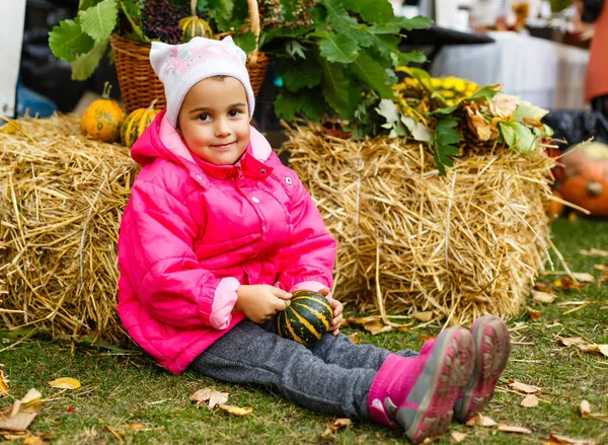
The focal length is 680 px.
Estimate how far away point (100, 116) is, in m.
3.40
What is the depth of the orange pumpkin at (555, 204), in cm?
588.3
